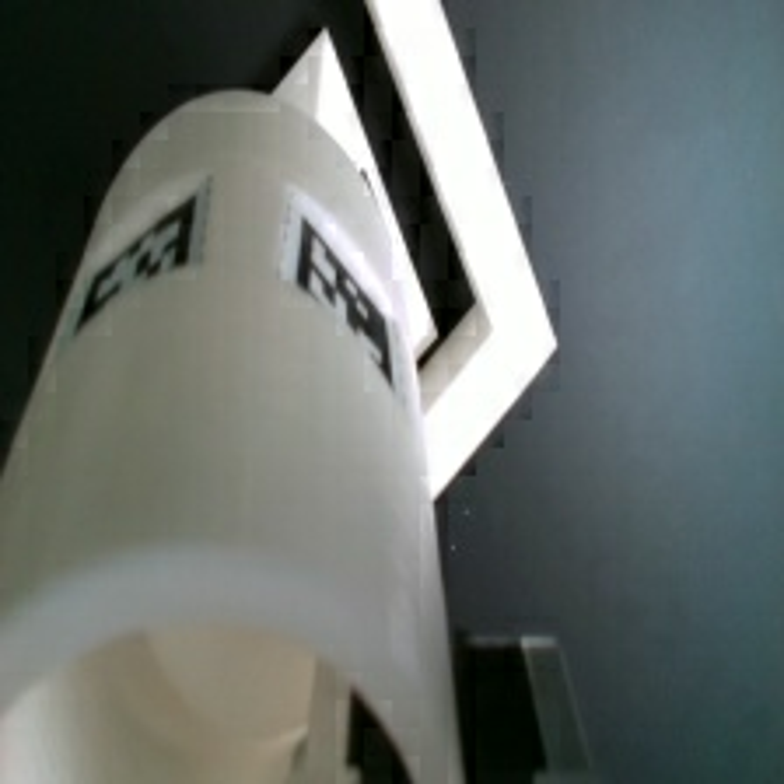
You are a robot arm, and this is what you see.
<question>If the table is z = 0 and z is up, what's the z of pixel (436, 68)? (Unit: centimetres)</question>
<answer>Around 3.0cm</answer>
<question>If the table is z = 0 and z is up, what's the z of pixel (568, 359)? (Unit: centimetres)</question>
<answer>Around 0.0cm</answer>
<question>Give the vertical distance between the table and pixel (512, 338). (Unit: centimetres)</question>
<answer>Around 2.8cm</answer>
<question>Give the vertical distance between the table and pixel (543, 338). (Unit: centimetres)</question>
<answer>Around 2.8cm</answer>
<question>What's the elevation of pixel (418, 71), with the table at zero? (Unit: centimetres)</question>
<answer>Around 2.9cm</answer>
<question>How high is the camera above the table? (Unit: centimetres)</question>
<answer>Around 24.0cm</answer>
